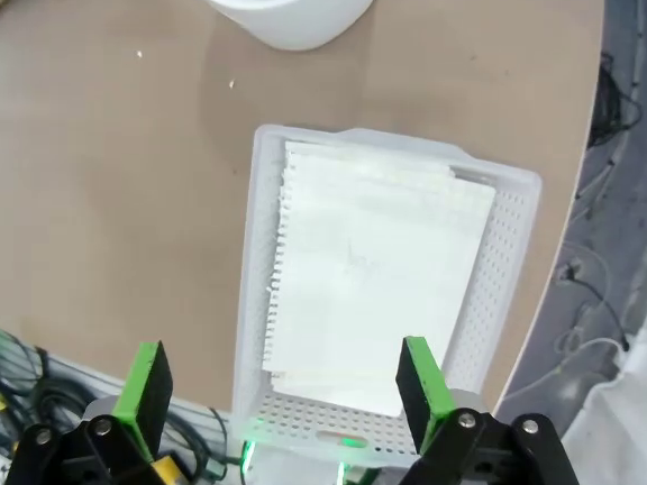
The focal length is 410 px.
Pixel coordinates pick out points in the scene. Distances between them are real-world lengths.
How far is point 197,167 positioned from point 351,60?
0.567ft

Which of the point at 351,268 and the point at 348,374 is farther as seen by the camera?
the point at 348,374

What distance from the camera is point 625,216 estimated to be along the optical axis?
1.17 m

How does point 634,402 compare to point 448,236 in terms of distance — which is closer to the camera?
point 448,236

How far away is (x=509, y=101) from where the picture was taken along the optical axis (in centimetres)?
32.8

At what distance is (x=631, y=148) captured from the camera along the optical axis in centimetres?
111.0

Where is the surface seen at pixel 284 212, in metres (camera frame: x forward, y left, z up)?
(0.361, 0.034, 0.026)

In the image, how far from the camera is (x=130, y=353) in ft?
1.43

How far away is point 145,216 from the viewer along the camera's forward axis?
38.8 cm

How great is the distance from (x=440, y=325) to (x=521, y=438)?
30.9 cm

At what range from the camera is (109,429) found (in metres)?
0.08

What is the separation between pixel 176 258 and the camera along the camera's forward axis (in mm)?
397

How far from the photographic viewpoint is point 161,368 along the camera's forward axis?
0.12 meters

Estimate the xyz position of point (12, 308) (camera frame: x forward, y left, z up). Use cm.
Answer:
(44.3, 42.9, -8.8)

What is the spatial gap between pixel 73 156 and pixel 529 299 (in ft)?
1.65

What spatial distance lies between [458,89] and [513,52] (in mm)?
67

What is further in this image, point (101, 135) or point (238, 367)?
point (101, 135)
